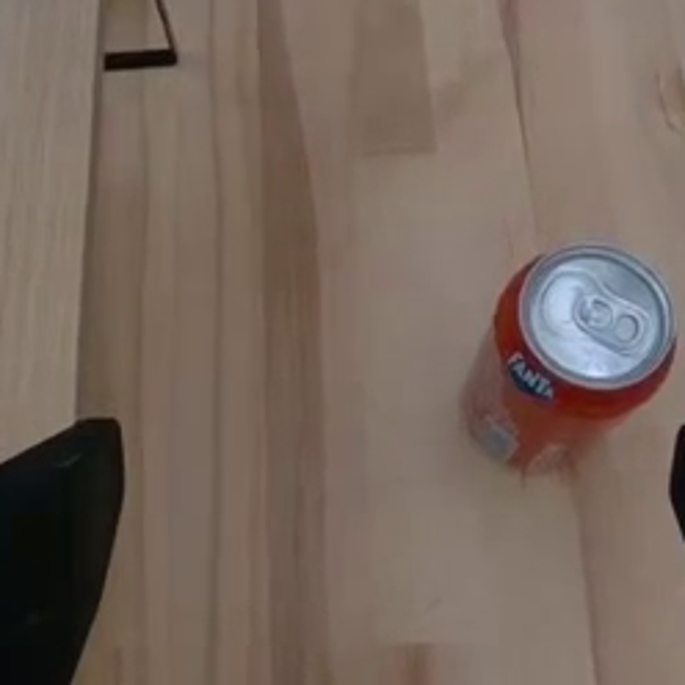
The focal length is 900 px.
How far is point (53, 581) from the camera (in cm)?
8.5
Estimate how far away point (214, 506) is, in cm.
41.3
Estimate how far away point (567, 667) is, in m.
0.38
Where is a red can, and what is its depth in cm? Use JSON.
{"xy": [581, 341], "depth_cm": 31.1}
